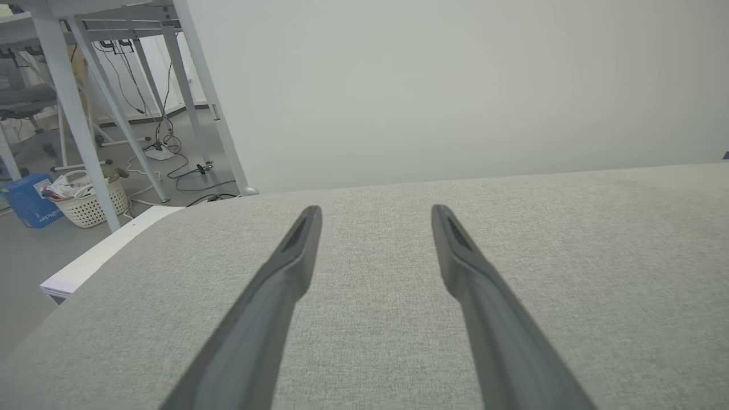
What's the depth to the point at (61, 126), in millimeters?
Around 1703 mm.
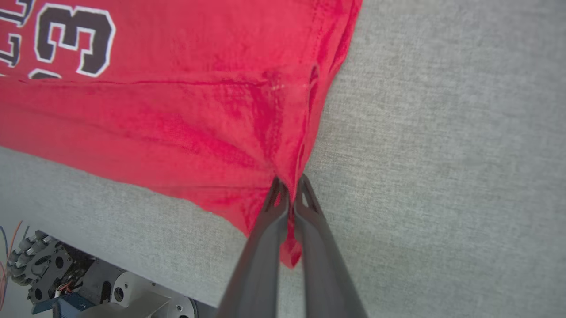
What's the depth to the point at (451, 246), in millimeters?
Around 107 mm.
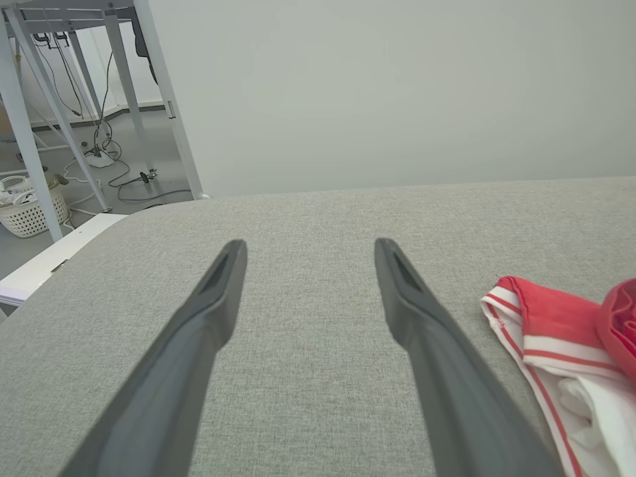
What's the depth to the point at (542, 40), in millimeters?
Around 513 mm.
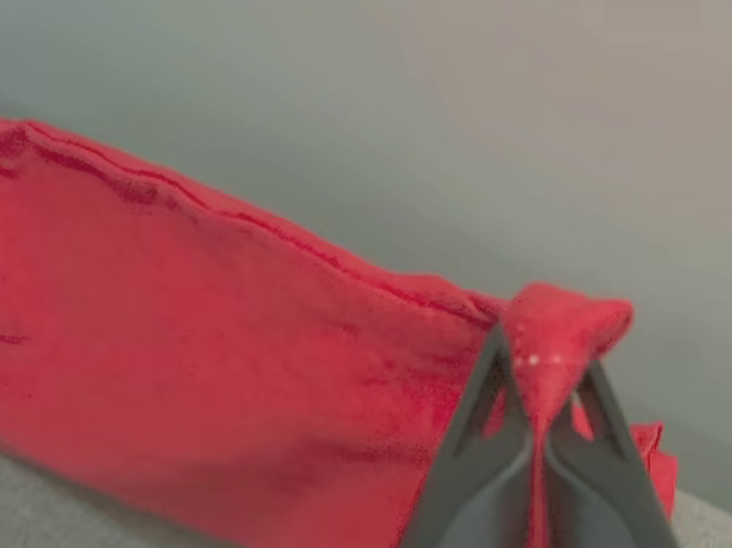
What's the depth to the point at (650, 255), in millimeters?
Around 384 mm.
